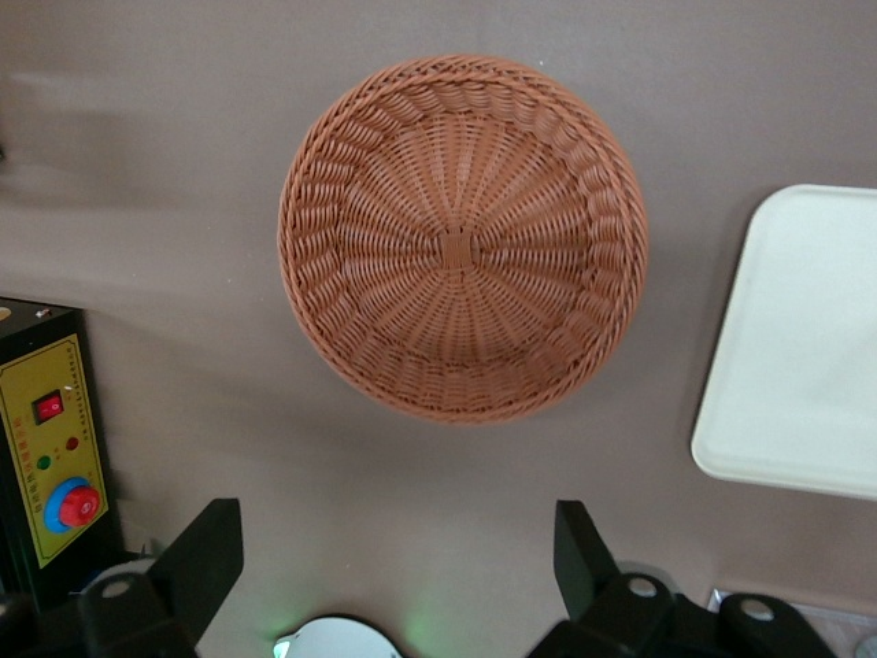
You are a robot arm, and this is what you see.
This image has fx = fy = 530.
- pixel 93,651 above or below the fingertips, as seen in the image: below
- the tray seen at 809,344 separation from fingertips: 437 millimetres
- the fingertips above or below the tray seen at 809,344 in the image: below
